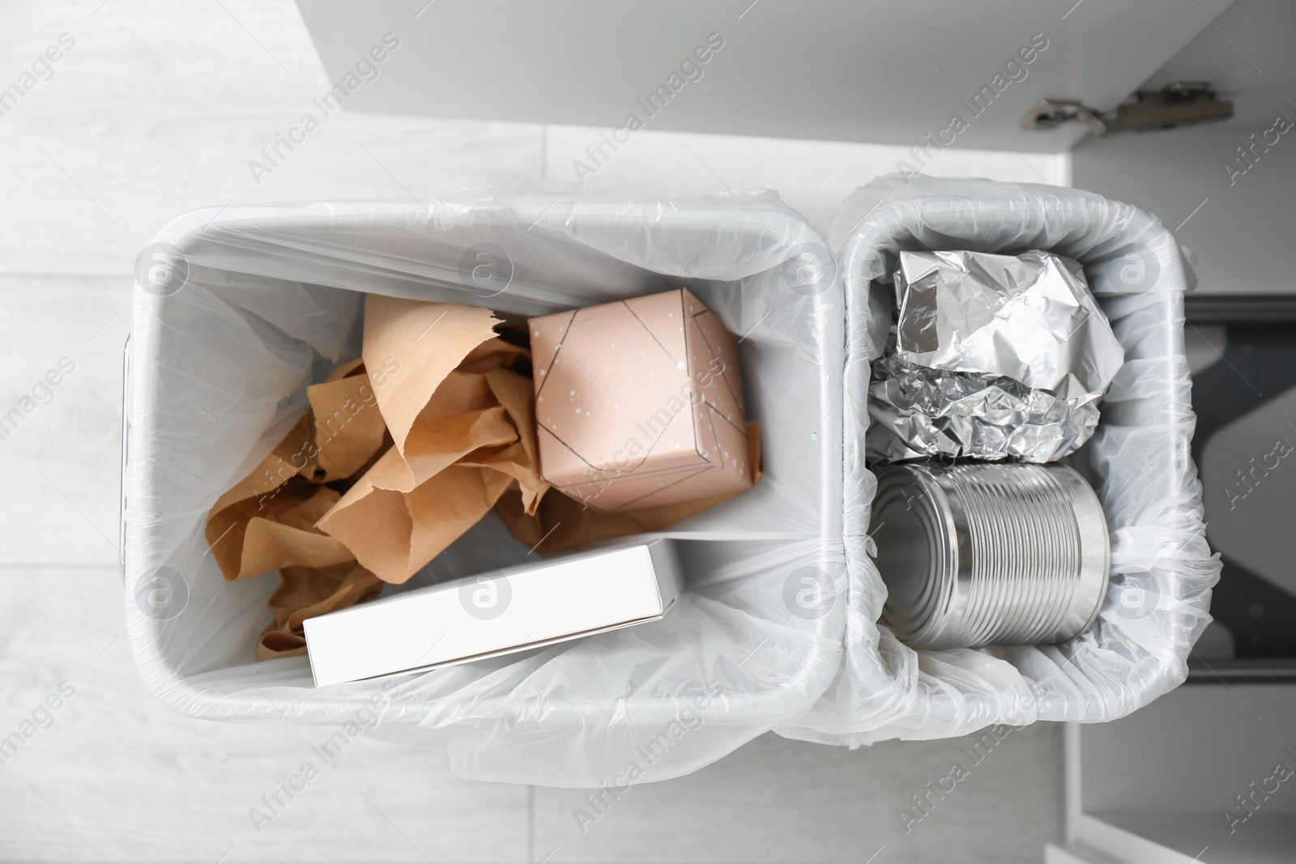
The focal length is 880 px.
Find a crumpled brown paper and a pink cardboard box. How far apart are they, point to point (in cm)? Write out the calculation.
Crumpled brown paper: at (405, 470), depth ≈ 46.2 cm
Pink cardboard box: at (641, 403), depth ≈ 45.8 cm
Offset in the image plane ≈ 12.9 cm
Depth offset = 46.2 - 45.8 = 0.4 cm
Distance = √(offset in the image plane² + depth offset²) = √(12.9² + 0.4²) = 12.9 cm
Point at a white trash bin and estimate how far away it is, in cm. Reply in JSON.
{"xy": [517, 267], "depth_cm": 46.1}
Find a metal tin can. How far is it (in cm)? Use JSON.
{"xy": [988, 553], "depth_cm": 43.8}
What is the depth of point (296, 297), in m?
0.479
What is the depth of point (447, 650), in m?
0.426
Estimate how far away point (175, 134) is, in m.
0.627
